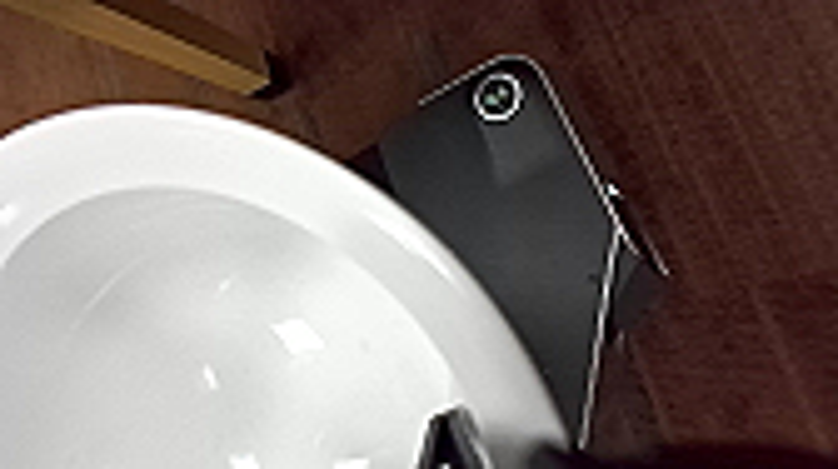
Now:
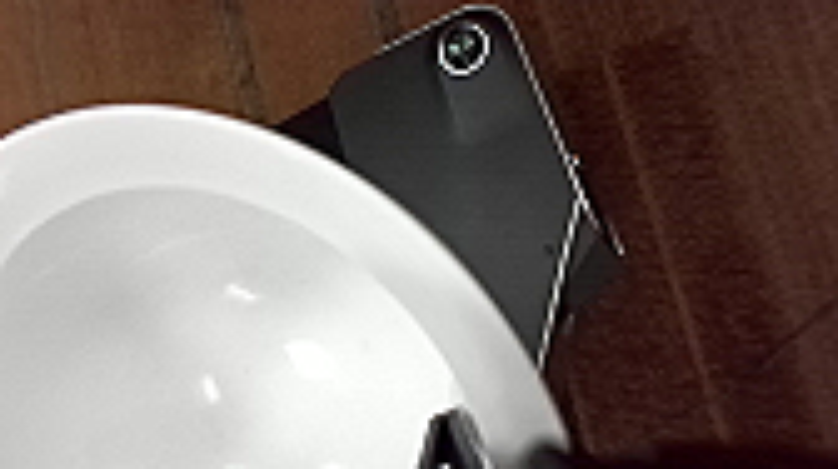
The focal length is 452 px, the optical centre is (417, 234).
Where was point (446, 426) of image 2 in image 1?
on the gripper
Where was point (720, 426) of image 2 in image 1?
out of view
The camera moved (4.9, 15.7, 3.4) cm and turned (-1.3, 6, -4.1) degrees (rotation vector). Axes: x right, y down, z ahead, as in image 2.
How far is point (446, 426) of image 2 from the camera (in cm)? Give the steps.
Match in image 1: it moves with the camera, so can't triangulate
Depth: about 11.3 cm
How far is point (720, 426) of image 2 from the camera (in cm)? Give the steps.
Match in image 1: out of view, so can't triangulate
Depth: about 63.2 cm
